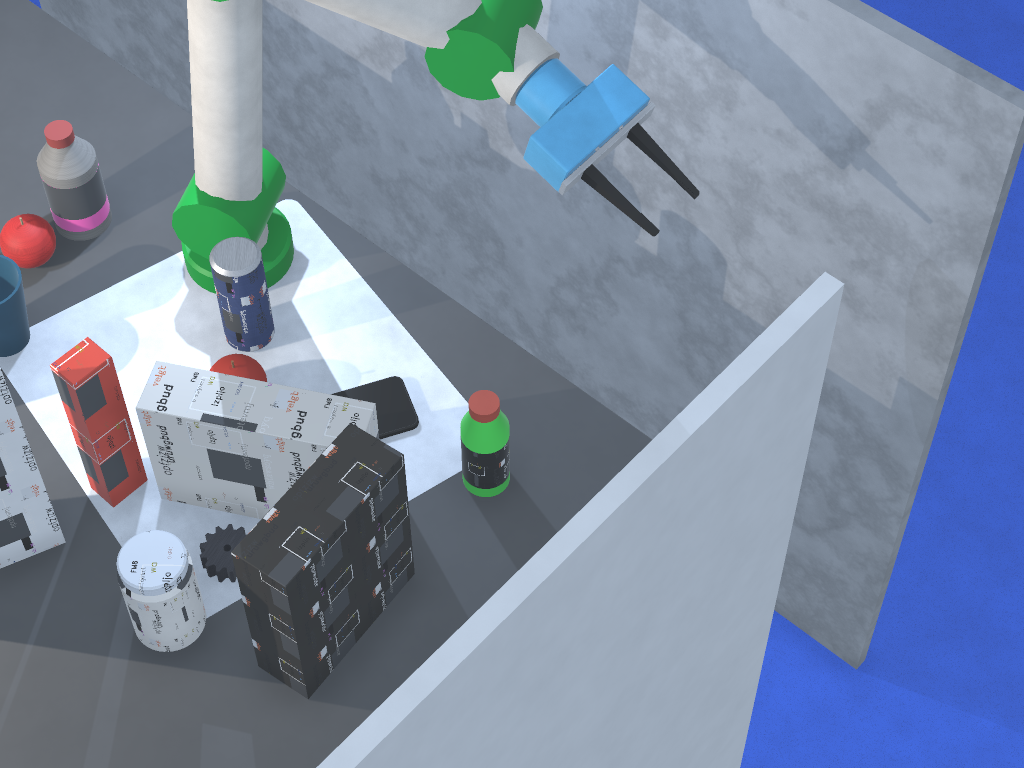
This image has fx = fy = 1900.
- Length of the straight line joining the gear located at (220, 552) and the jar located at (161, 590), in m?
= 0.14
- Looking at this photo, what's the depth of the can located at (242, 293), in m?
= 1.94
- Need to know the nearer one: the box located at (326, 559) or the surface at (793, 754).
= box located at (326, 559)
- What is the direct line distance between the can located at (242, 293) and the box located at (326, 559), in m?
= 0.39
